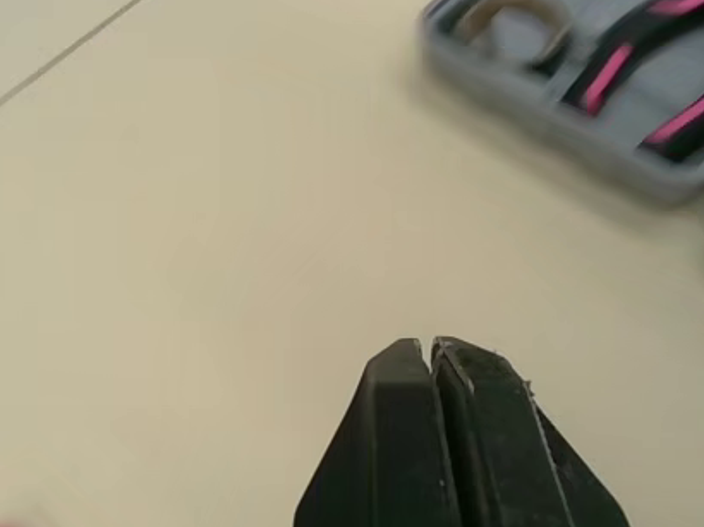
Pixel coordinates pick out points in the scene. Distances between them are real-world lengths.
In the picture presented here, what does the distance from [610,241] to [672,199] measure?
2.4 cm

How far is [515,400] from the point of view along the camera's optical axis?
7.4 cm

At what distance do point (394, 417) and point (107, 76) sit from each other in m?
0.264

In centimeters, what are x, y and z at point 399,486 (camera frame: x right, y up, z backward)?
(0.4, -2.1, -6.2)

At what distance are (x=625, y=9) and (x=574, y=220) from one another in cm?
9.7

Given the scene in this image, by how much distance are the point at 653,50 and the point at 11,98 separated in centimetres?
25.9

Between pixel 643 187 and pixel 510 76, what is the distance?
0.061 m

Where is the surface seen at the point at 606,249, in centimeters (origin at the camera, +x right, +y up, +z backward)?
(8.3, 0.4, -21.7)

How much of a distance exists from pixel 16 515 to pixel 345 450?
16.6cm

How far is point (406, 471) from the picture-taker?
6.4cm

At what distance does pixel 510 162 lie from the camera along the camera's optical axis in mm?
240

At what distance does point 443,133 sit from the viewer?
0.821ft

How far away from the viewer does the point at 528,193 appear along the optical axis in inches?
9.14

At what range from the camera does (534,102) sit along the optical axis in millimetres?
233

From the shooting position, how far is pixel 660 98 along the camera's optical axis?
0.772 feet

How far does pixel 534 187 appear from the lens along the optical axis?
0.764 feet

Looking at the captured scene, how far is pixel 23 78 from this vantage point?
0.977 ft

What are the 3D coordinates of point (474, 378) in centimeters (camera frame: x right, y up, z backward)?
(1.4, -1.3, -7.7)
